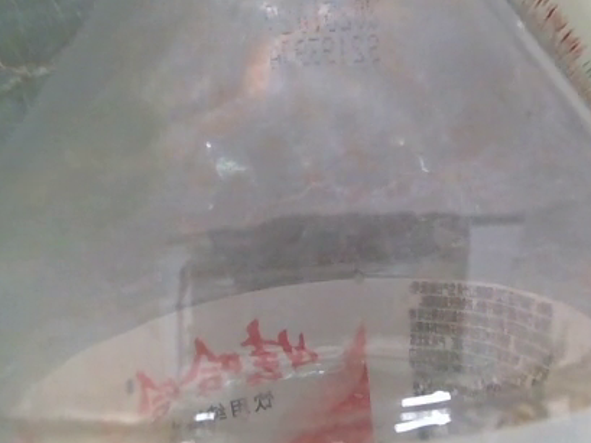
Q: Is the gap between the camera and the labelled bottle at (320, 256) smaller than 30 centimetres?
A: Yes.
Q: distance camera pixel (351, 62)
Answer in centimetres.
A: 16.4 centimetres.
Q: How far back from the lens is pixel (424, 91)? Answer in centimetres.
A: 16.3 centimetres.
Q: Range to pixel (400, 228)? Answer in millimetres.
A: 157 millimetres.
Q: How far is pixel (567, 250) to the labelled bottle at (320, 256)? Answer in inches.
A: 2.8 inches.
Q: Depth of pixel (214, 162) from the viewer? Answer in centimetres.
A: 16.2 centimetres.
